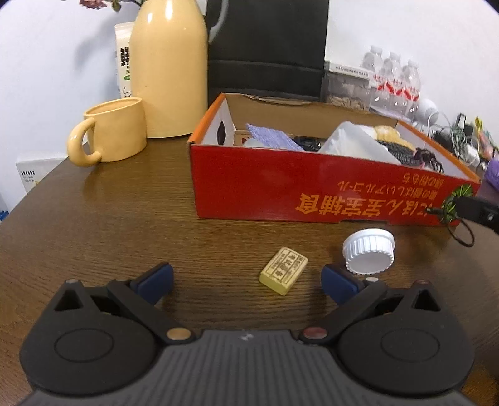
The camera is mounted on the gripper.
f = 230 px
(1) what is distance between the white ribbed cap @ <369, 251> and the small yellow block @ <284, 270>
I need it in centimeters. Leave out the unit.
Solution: 6
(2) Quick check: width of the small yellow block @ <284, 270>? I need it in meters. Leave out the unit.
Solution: 0.02
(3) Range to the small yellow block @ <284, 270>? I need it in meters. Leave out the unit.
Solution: 0.15
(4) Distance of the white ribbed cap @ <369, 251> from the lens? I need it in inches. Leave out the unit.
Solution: 5
